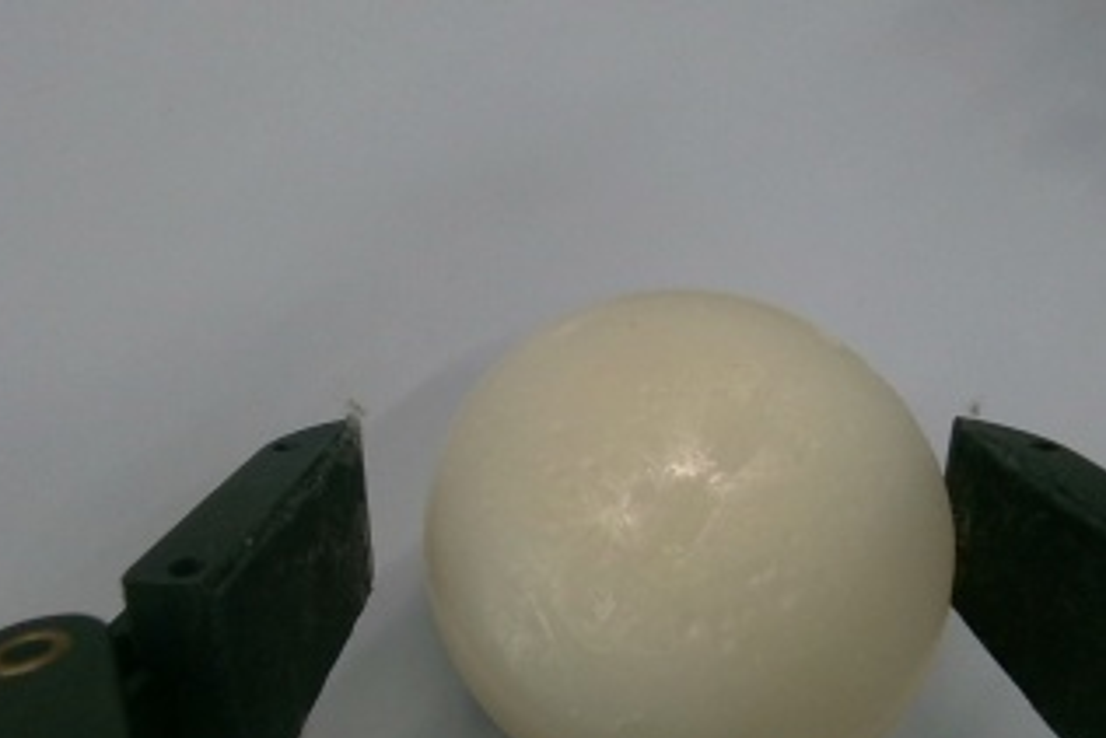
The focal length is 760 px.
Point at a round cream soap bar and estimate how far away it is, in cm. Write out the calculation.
Location: (691, 543)
Edges: (443, 468), (938, 633)
Size in pixels = √((938 − 443)² + (633 − 468)²) = 522 px
Real size ≈ 6.4 cm
Distance from the camera = focal length × real size / size in pixels = 760 × 6.4 / 522 = 9.3 cm
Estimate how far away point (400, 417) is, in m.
0.134
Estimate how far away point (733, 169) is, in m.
0.161
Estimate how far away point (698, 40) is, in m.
0.179
